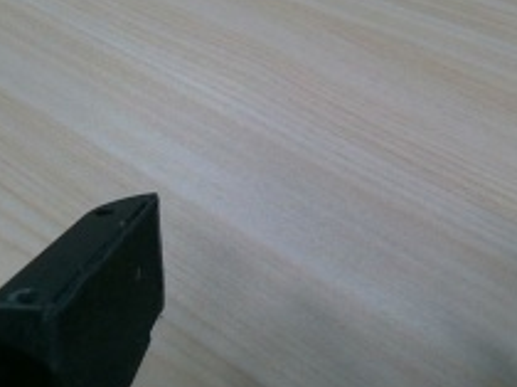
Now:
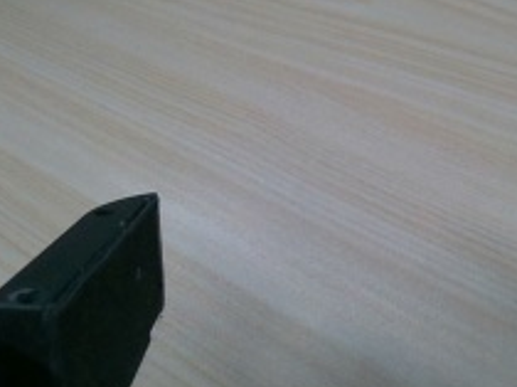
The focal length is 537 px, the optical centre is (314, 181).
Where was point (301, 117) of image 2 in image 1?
[312, 57]
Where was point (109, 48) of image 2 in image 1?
out of view
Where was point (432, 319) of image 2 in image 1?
[451, 272]
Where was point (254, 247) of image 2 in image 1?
[260, 192]
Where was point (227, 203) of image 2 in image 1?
[231, 144]
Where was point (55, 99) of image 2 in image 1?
[44, 29]
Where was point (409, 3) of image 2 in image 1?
out of view
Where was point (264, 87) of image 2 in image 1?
[272, 24]
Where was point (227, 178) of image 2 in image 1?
[231, 119]
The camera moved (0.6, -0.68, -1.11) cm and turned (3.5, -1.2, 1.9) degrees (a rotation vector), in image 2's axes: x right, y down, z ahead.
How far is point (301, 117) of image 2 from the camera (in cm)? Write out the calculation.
Match in image 1: (312, 57)
Lens distortion: small
Corrected for the turn = (312, 57) rotated by (-3.5, 1.2, -1.9) degrees = (320, 91)
Parallax in y = 91 - 117 = -26 px
Pixels from centre = 91 - 181 = -90 px
Depth = (focal length * move down - pixels from centre * move ahead) / parallax = (537 * (-0.68) - (-90) * (-1.11)) / (-26) = (-365.16 - 99.9) / (-26) = -465.06 / (-26) = 17.9 cm
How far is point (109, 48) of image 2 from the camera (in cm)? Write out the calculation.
Match in image 1: out of view, so can't triangulate
Estimated depth ≈ 20.8 cm
